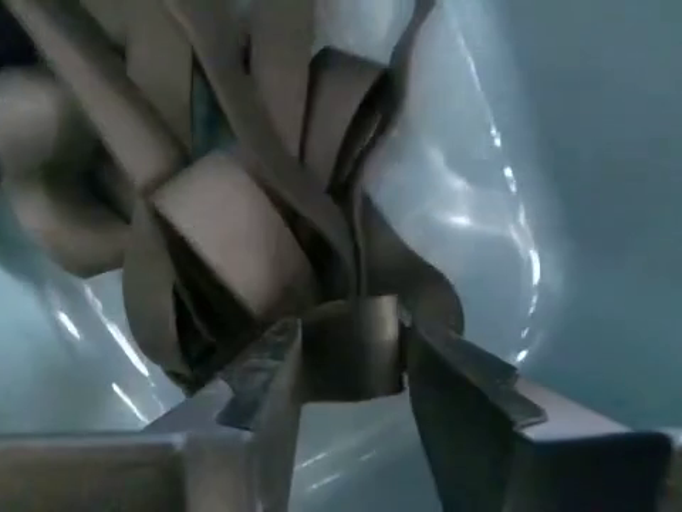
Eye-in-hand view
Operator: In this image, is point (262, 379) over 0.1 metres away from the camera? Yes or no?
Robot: No
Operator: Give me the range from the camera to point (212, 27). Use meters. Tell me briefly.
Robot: 0.101 metres.
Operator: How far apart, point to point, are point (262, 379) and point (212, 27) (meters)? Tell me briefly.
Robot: My estimate is 0.077 metres.
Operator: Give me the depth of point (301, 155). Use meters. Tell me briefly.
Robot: Depth: 0.116 metres.
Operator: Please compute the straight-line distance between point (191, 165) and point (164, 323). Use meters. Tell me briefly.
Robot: Roughly 0.037 metres in a straight line.
